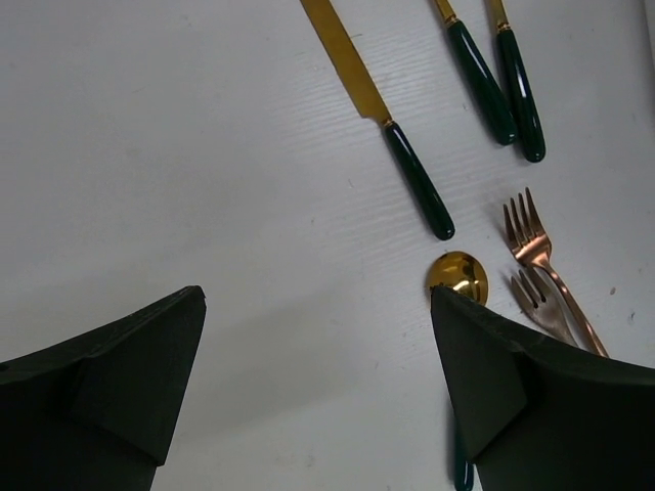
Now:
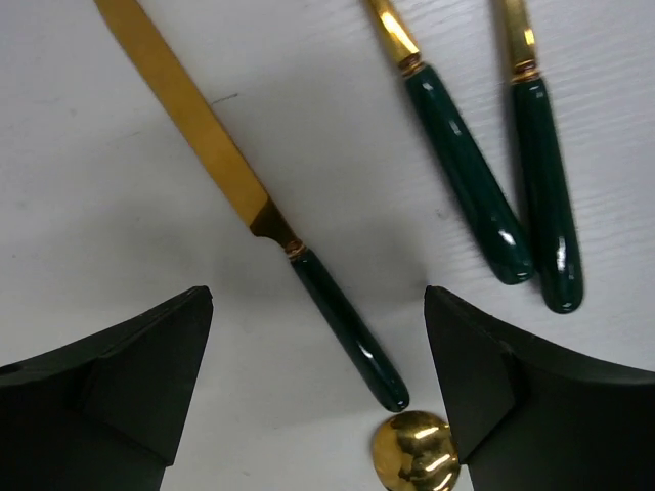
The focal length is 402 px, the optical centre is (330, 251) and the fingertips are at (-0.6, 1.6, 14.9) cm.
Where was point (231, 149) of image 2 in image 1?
[358, 64]
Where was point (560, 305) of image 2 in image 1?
[533, 156]
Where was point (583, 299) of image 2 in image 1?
[545, 151]
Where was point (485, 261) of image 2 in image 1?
[490, 136]
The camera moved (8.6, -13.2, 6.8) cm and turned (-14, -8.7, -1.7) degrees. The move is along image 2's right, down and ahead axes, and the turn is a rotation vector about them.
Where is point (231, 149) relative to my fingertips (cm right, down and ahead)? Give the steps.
Same point in image 1: (358, 64)
Lens distortion: small
Corrected for the turn = (358, 64) rotated by (14, 8.7, 1.7) degrees = (439, -79)
Disparity in y = -79 - 149 = -228 px
Pixels from centre = -79 - 251 = -330 px
Depth = (focal length * move down - pixels from centre * move ahead) / disparity = (402 * (-13.2) - (-330) * 6.8) / (-228) = (-5306.4 - (-2244)) / (-228) = -3062.4 / (-228) = 13.4 cm
Right of the camera = (x - centre x) * depth / focal length = (231 - 330) * 13.4 / 402 = -3.3 cm
Down from the camera = (y - centre y) * depth / focal length = (149 - 251) * 13.4 / 402 = -3.4 cm
From the fingertips = (right, down, depth) - fingertips = (-3.3, -3.4, 13.4) - (-0.6, 1.6, 14.9) = (-2.7, -5.0, -1.5) cm
Between the fingers? no
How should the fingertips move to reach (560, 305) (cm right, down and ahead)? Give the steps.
Same point in image 1: (533, 156)
Lens distortion: small
Corrected for the turn = (533, 156) rotated by (14, 8.7, 1.7) degrees = (648, 35)
Disparity in y = 35 - 305 = -270 px
Pixels from centre = 35 - 251 = -216 px
Depth = (focal length * move down - pixels from centre * move ahead) / disparity = (402 * (-13.2) - (-216) * 6.8) / (-270) = (-5306.4 - (-1468.8)) / (-270) = -3837.6 / (-270) = 14.2 cm
Right of the camera = (x - centre x) * depth / focal length = (560 - 330) * 14.2 / 402 = 8.1 cm
Down from the camera = (y - centre y) * depth / focal length = (305 - 251) * 14.2 / 402 = 1.9 cm
From the fingertips = (right, down, depth) - fingertips = (8.1, 1.9, 14.2) - (-0.6, 1.6, 14.9) = (8.7, 0.3, -0.7) cm
Between the fingers? no
